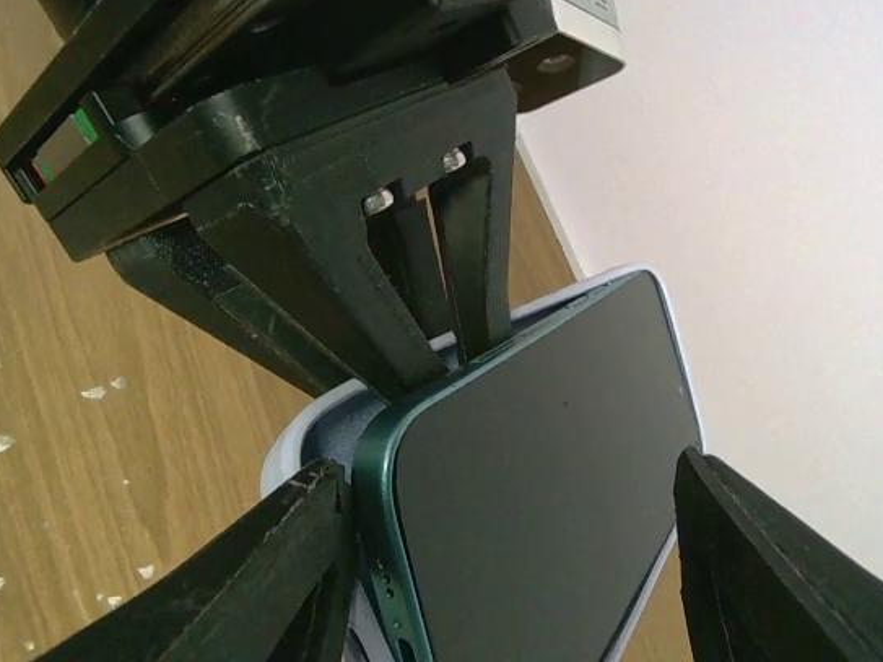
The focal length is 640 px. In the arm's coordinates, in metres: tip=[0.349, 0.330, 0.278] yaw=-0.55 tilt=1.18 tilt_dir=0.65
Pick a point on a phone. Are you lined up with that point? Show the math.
Phone: at (542, 467)
Where the gripper would land if lowered straight down: (476, 505)
Gap right in the image ~ 0.020 m
Gap up in the image ~ 0.011 m
Image right, in the arm's axes = (cos(yaw), sin(yaw)) = (cos(-0.55), sin(-0.55)) = (0.853, -0.523)
Image up, in the arm's axes = (-sin(yaw), cos(yaw)) = (0.523, 0.853)
Move = gap right * image right + gap up * image up = 0.020 * (0.853, -0.523) + 0.011 * (0.523, 0.853) = (0.023, -0.001) m
New position = tip + move = (0.349, 0.330) + (0.023, -0.001) = (0.372, 0.329) m
Length of the move = sqrt(0.023**2 + (-0.001)**2) = 0.023 m
Lined up (within 0.02 m)? 0.023 >= 0.02, so no
